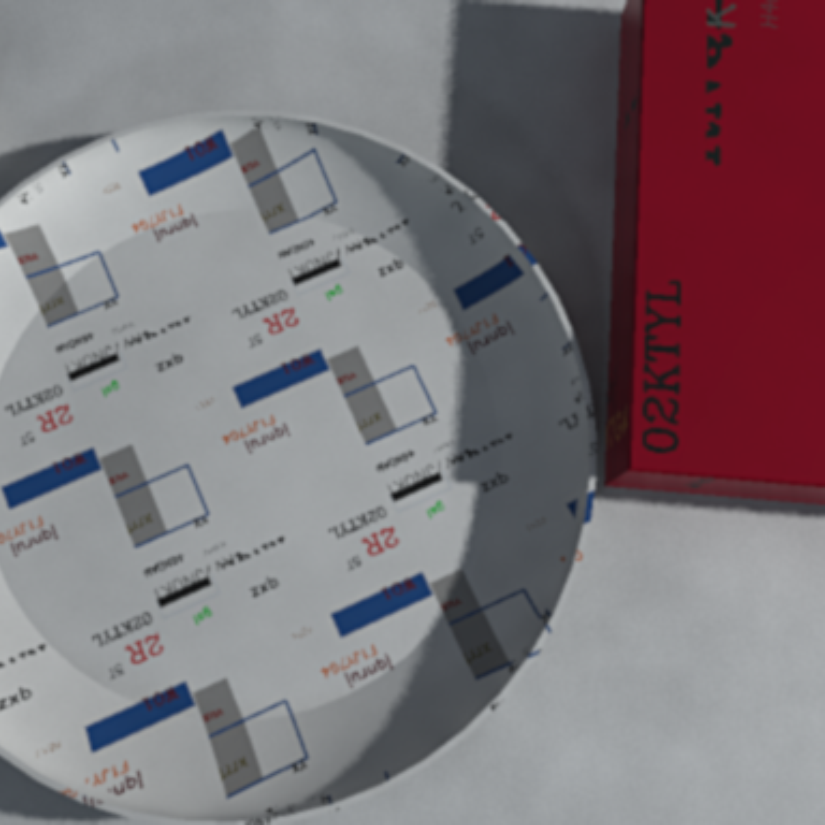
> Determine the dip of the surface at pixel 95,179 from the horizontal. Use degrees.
36°
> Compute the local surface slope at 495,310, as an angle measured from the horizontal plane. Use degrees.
24°
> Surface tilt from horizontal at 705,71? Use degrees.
0°
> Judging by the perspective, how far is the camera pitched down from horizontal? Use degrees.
77°
